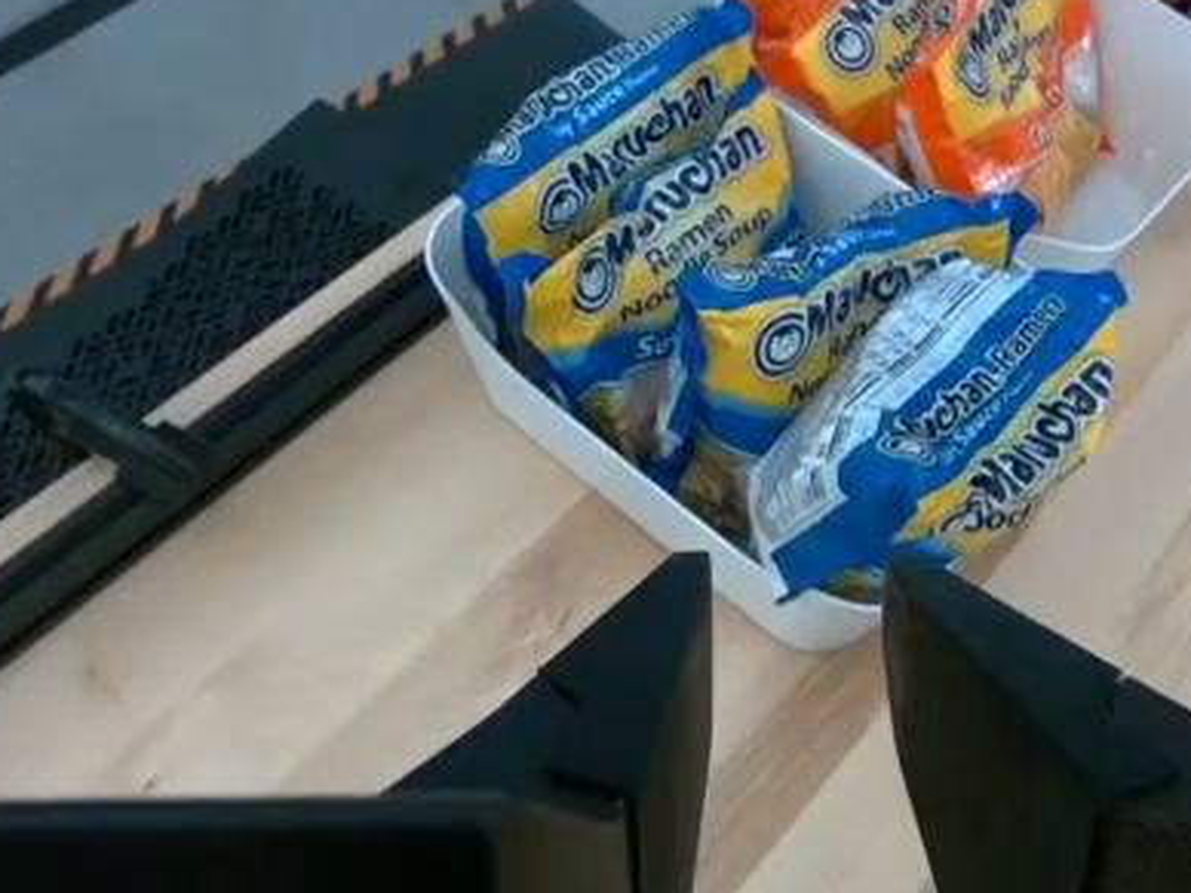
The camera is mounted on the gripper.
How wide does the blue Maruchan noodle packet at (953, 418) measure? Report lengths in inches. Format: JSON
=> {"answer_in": 2.6}
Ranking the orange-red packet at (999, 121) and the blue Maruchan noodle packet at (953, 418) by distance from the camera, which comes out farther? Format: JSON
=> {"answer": "orange-red packet"}
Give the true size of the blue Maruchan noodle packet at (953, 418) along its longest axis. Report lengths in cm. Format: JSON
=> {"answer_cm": 13.9}
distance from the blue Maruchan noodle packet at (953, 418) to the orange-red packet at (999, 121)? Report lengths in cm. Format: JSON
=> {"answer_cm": 14.9}
